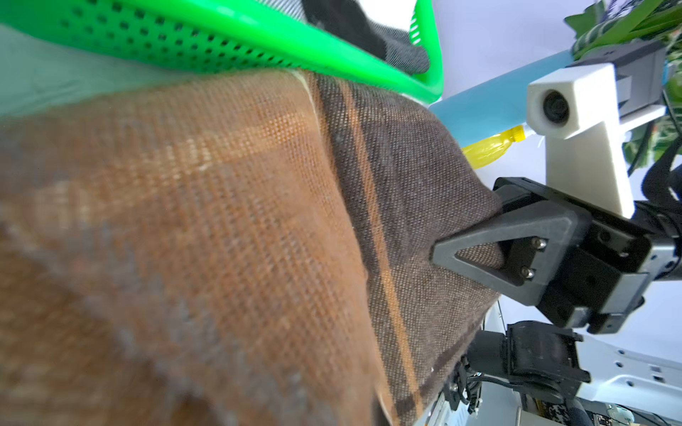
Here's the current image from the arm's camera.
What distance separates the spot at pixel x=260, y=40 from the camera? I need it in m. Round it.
0.11
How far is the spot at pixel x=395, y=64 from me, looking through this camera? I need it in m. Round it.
0.24
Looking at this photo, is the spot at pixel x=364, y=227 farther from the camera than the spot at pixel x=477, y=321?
No.
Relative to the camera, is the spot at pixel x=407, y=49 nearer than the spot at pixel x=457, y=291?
No.
